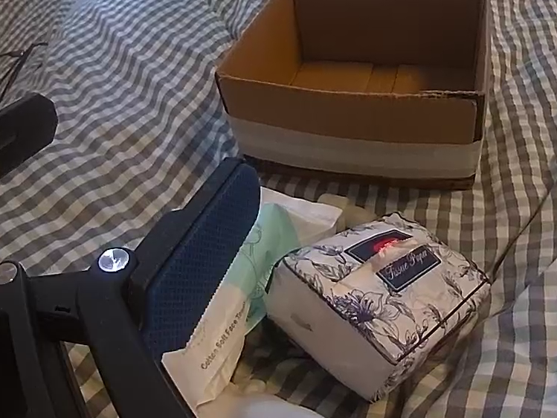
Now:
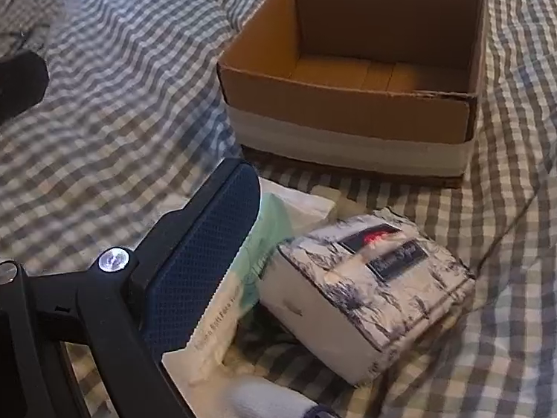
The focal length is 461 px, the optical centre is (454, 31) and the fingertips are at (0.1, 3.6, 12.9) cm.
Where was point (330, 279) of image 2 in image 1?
[339, 291]
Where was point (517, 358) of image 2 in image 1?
[539, 364]
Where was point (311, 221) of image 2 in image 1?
[318, 231]
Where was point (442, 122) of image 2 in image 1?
[449, 122]
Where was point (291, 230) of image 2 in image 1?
[297, 241]
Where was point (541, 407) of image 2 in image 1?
out of view
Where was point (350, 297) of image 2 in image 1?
[361, 309]
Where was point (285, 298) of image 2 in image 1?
[293, 312]
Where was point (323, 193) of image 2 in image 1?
[331, 201]
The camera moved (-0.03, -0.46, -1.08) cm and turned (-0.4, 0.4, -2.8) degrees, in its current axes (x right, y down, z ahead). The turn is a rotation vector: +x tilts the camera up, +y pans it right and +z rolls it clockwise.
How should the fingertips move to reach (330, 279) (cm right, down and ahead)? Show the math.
Same point in image 1: (339, 291)
Lens distortion: too large to triangulate
Depth ~ 21.2 cm
Right of the camera ~ -6.6 cm
Down from the camera ~ 13.1 cm
From the fingertips = (right, down, depth) - fingertips = (-6.6, 13.1, 21.2) - (0.1, 3.6, 12.9) = (-6.7, 9.5, 8.3) cm
If I closed now, would that point be between the fingertips? no
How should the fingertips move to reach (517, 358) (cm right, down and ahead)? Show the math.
Same point in image 1: (539, 364)
Lens distortion: too large to triangulate
Depth ~ 20.1 cm
Right of the camera ~ 3.4 cm
Down from the camera ~ 17.7 cm
From the fingertips = (right, down, depth) - fingertips = (3.4, 17.7, 20.1) - (0.1, 3.6, 12.9) = (3.3, 14.1, 7.2) cm
If I closed now, would that point be between the fingertips? no
